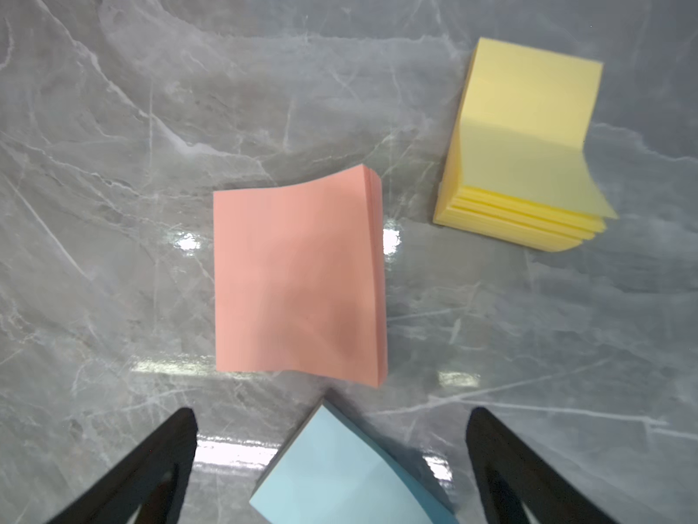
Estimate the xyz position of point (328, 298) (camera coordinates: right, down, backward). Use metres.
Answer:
(-0.009, 0.014, -0.121)

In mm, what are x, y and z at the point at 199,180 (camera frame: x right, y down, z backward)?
(-73, -37, -138)

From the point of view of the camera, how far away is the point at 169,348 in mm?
137

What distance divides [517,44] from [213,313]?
0.184 meters

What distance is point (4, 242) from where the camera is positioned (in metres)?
0.138

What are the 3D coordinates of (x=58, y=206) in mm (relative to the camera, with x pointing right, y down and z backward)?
(-146, -26, -138)

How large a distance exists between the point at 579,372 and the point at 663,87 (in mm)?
123

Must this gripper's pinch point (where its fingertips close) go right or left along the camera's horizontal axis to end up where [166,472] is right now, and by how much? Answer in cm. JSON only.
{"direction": "left", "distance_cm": 4.5}

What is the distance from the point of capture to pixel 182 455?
86mm

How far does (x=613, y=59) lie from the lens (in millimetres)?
137

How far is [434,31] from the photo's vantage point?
138 mm

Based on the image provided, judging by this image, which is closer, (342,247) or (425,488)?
(342,247)

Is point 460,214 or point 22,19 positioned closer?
point 460,214

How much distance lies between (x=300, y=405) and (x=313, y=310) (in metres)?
0.045

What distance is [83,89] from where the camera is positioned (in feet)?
0.454

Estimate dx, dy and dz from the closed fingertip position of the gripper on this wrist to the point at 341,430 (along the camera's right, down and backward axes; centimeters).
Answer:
(0.1, 1.9, -3.2)

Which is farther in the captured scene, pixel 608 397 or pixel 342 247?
pixel 608 397

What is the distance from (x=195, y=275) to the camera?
0.138 metres

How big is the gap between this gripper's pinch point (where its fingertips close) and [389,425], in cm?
5.1

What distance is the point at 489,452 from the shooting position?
8.7 cm

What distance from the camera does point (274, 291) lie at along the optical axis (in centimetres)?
13.0

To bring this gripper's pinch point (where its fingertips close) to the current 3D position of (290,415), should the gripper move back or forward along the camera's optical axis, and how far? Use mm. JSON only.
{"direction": "forward", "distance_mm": 41}

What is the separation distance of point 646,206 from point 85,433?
279 mm

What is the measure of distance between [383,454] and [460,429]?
0.119 ft

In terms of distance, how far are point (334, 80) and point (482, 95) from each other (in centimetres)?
6.7
